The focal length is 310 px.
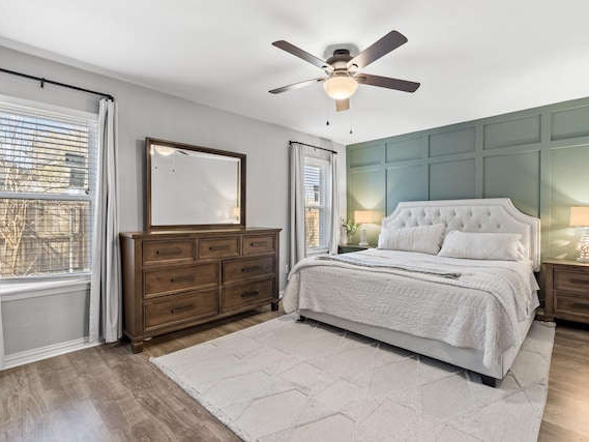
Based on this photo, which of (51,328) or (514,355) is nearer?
(514,355)

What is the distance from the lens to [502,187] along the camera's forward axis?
4073 mm

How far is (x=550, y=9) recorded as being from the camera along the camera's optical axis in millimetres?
1974

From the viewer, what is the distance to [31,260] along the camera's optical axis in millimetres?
2786

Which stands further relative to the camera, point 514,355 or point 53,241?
point 53,241

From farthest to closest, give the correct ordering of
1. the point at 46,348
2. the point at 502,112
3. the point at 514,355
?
the point at 502,112 > the point at 46,348 > the point at 514,355

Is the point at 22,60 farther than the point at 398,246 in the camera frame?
No

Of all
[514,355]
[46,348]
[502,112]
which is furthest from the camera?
[502,112]

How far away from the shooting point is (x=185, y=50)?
8.68ft

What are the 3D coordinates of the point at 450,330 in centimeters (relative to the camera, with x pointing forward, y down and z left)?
(229, 83, -118)

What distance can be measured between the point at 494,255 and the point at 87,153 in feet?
14.5

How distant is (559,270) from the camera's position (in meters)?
3.21

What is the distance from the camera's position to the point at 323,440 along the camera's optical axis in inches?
66.7

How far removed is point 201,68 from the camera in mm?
2971

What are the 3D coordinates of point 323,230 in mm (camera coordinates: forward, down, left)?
(5509, 165, -523)

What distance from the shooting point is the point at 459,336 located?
223 centimetres

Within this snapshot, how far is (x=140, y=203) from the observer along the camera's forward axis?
333 centimetres

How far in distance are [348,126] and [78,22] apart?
342cm

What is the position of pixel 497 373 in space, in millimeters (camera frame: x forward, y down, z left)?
(2125, 1070, -1429)

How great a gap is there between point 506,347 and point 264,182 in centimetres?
341

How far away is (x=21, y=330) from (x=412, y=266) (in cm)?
347

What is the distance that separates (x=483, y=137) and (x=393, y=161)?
1386mm

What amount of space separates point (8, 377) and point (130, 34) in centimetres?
277
